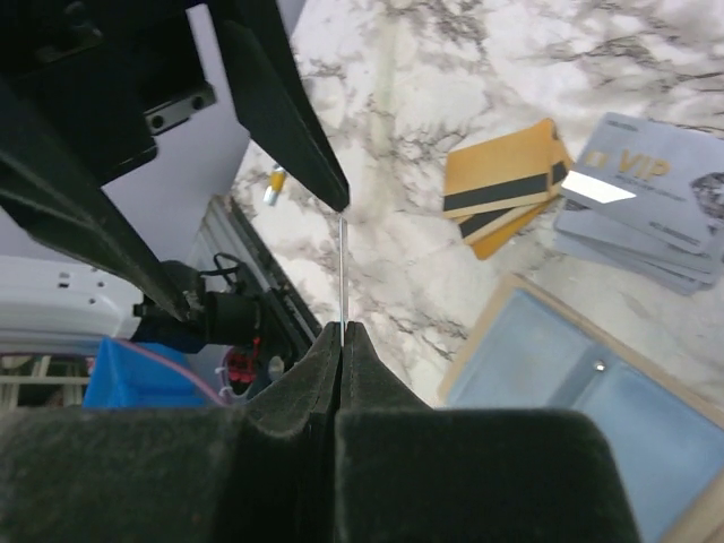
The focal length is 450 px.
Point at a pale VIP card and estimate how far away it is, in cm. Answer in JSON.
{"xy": [652, 175], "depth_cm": 23.5}
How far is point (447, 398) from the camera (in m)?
0.310
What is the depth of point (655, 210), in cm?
23.1
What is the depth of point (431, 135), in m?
0.377
